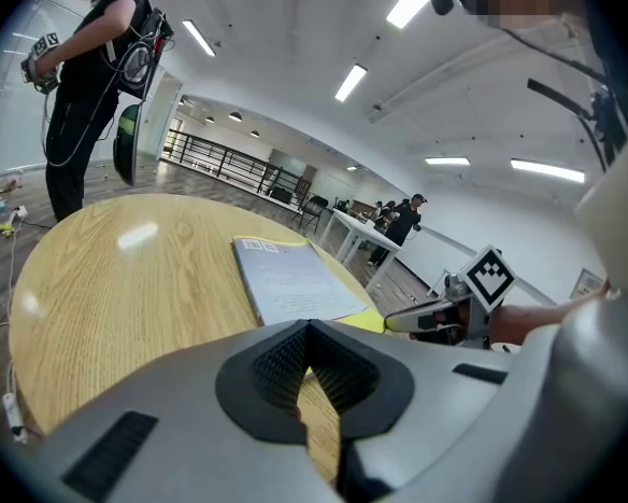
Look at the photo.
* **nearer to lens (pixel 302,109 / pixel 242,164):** Pixel 302,109.
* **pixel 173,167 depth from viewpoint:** 3.03 m.
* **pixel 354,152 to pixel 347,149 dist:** 0.21 m.
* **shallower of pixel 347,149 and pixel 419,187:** Pixel 347,149.
